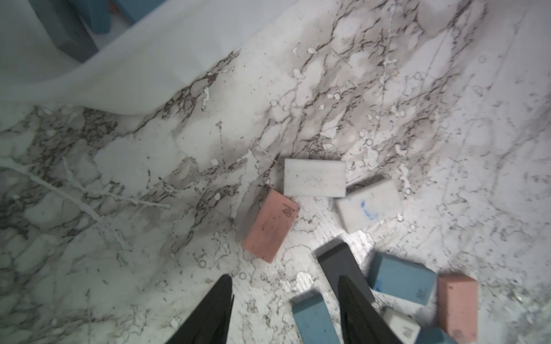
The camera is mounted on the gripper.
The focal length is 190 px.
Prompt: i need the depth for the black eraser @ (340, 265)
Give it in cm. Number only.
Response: 13.6

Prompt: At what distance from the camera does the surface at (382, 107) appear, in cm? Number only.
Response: 14.1

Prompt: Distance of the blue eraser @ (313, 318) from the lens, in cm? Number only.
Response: 13.6

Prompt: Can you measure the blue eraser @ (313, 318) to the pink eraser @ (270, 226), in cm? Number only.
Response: 6.9

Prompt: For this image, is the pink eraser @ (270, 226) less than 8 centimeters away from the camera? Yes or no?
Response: no

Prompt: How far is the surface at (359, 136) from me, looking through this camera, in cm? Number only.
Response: 14.1

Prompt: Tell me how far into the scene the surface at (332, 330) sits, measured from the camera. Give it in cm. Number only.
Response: 13.8

